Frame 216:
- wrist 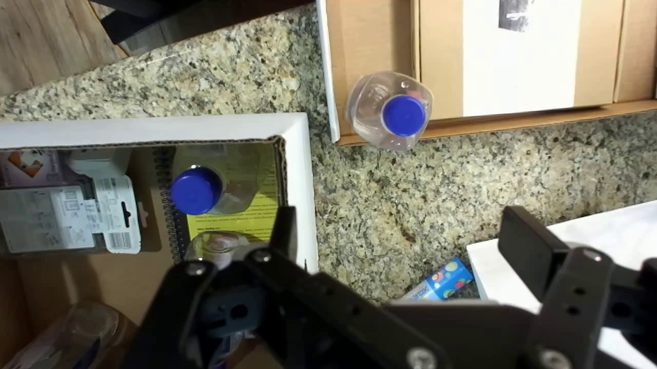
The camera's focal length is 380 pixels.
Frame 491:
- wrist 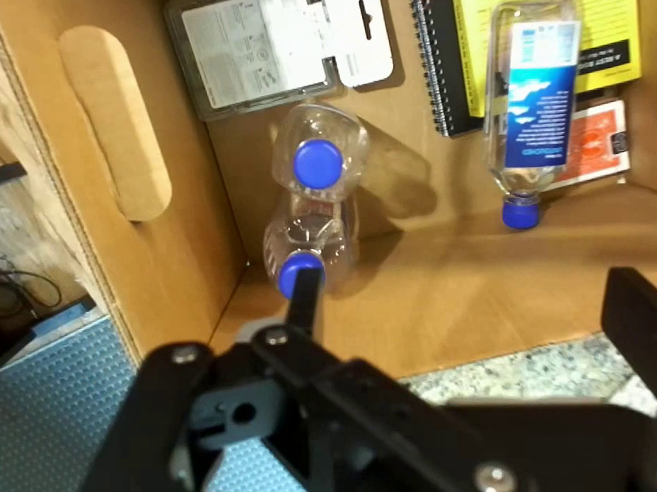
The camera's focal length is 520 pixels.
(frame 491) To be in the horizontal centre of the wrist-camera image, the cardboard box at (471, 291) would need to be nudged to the left.
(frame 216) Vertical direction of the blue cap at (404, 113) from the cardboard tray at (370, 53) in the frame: down
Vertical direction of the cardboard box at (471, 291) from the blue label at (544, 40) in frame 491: down
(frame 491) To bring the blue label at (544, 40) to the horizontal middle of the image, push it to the left.
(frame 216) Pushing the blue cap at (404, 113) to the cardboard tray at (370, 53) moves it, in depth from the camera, farther
